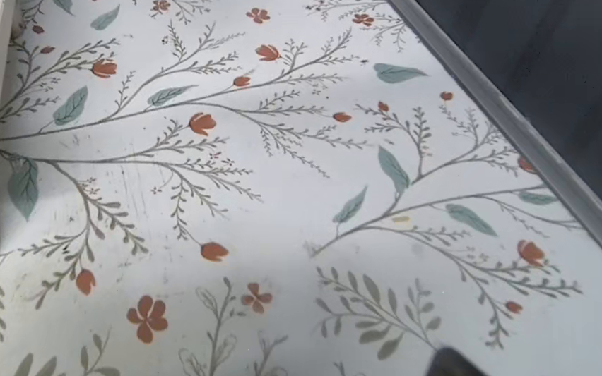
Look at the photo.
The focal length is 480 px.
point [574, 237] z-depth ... 10.4 inches
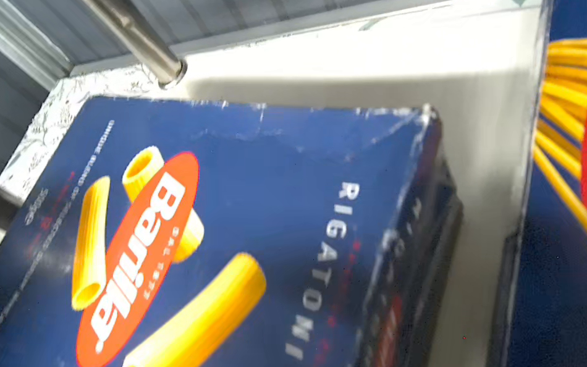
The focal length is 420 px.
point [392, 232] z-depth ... 4.8 inches
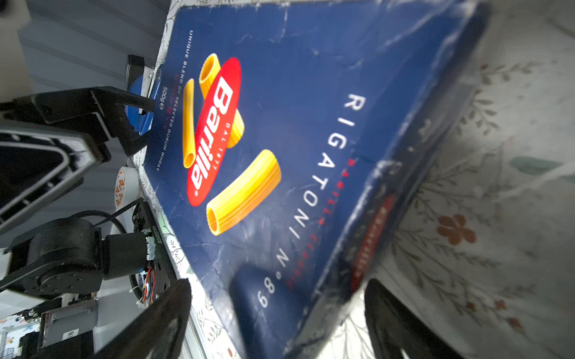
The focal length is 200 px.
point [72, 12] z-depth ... 14.8 inches
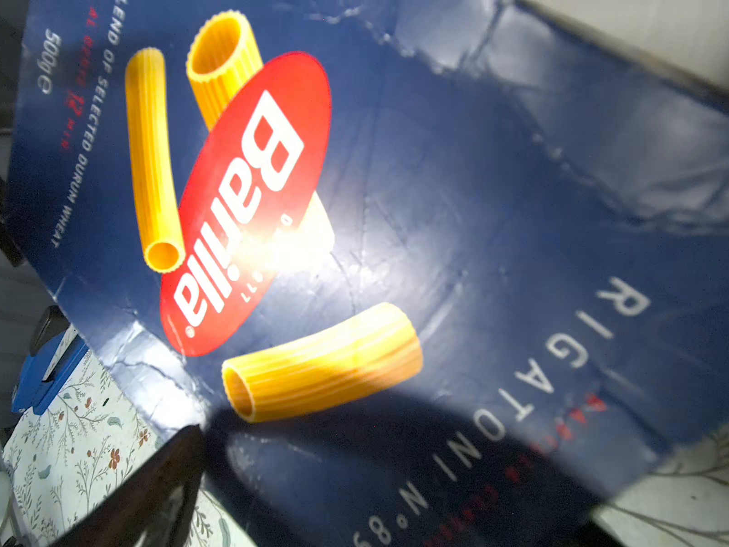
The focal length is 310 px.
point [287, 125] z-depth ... 2.6 inches
